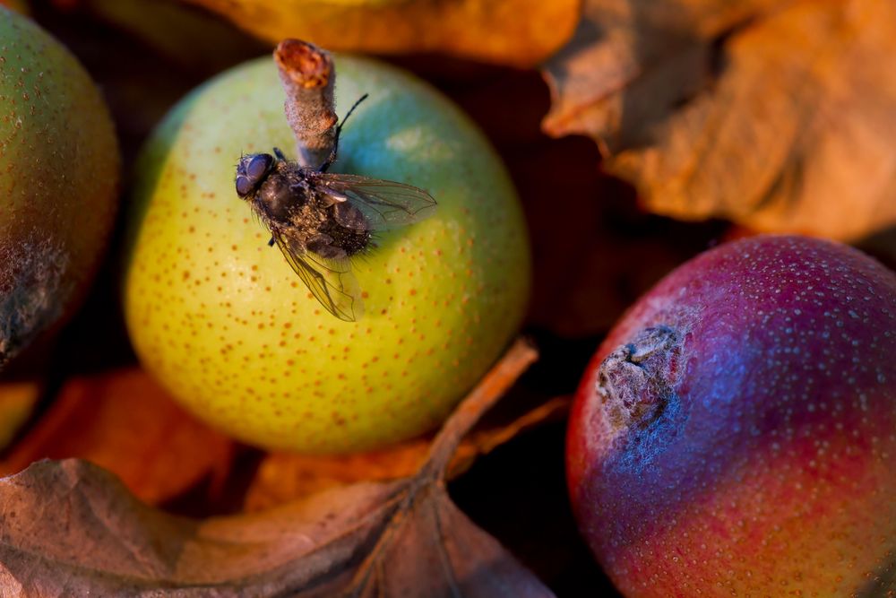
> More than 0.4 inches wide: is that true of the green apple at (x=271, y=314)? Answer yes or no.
yes
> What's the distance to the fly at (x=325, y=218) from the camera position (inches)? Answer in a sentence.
In camera coordinates, the fly at (x=325, y=218) has a depth of 2.7 inches.
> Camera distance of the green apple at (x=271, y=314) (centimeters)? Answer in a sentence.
From where the picture was taken, the green apple at (x=271, y=314) is about 7.1 centimeters away.
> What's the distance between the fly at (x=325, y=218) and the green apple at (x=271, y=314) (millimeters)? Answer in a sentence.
As the crow flies, the fly at (x=325, y=218) to the green apple at (x=271, y=314) is 7 millimeters.
